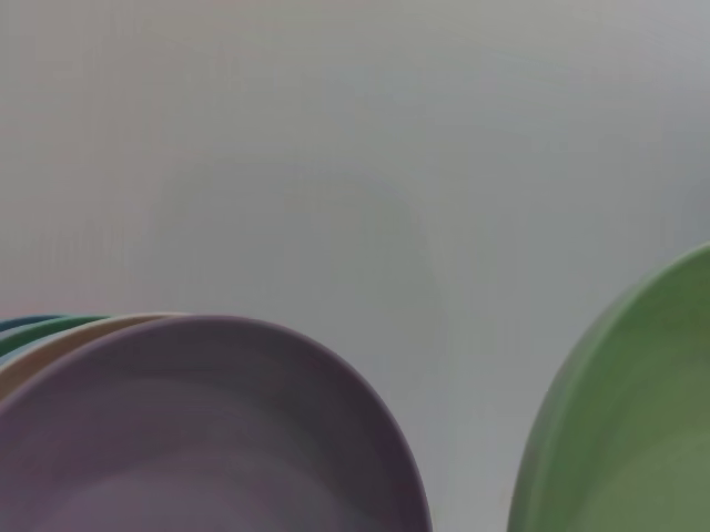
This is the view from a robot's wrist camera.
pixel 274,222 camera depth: 45 centimetres.
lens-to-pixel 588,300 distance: 51 centimetres.
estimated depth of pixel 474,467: 46 centimetres.
